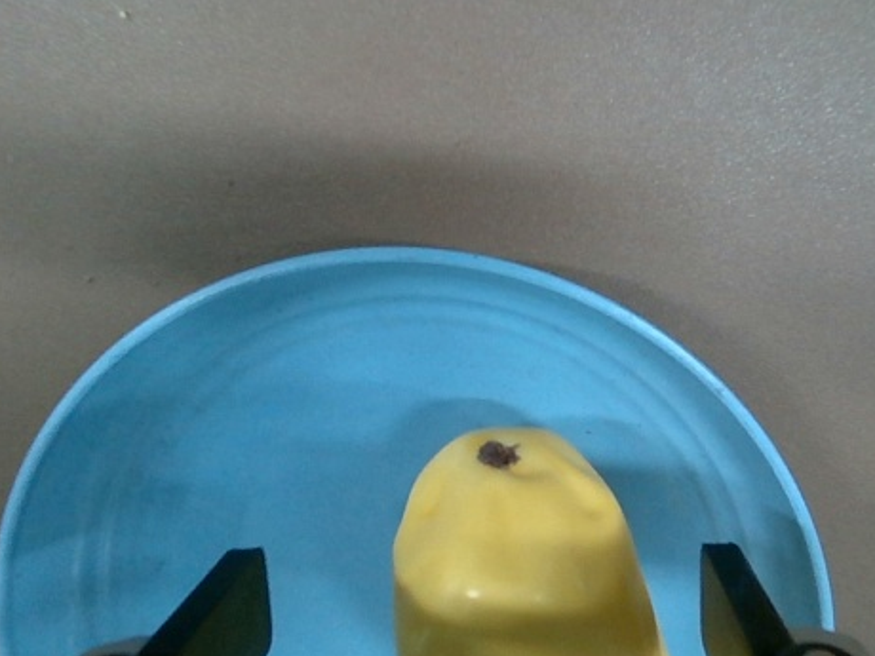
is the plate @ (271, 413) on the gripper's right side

No

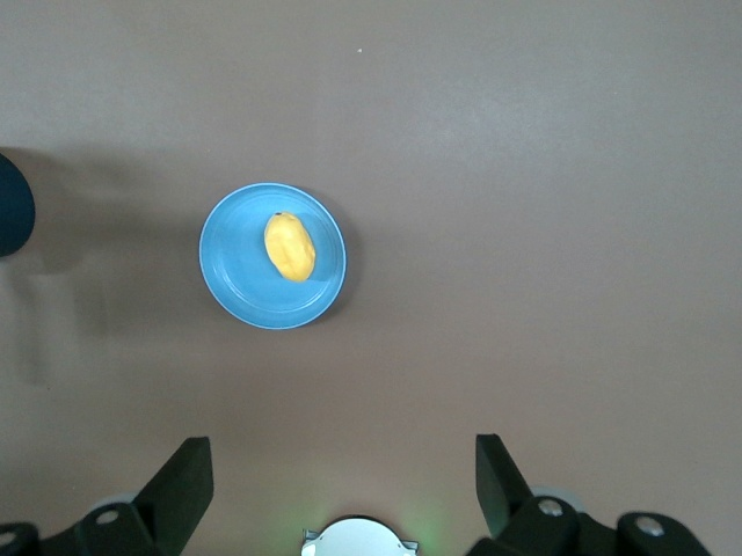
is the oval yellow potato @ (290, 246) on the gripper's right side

No

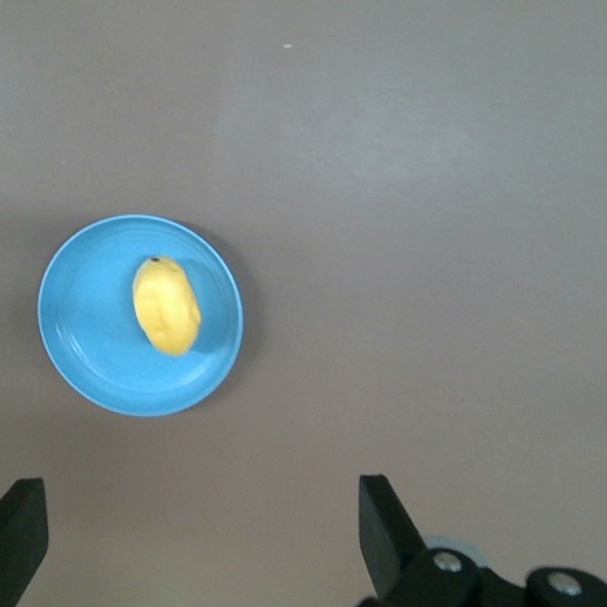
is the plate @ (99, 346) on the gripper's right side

No

